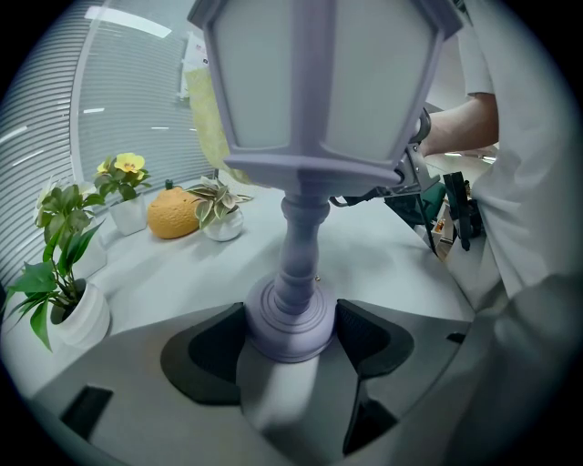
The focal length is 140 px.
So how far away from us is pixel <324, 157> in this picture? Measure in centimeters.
3.3 centimeters
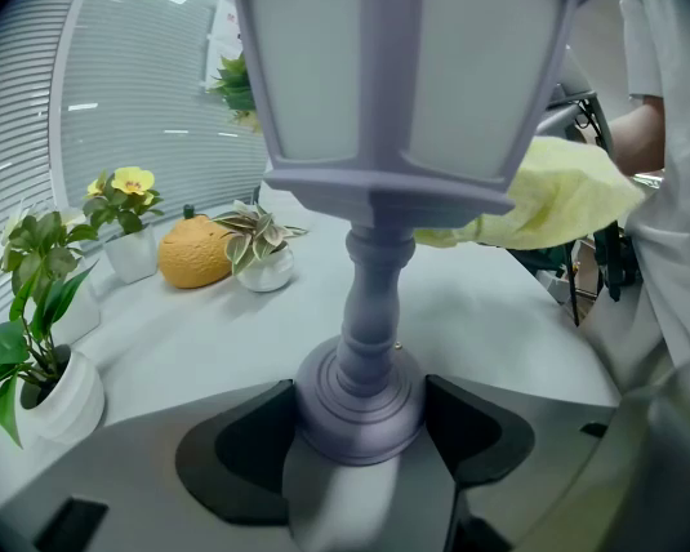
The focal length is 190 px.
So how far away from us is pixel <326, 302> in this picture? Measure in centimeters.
18.3 centimeters
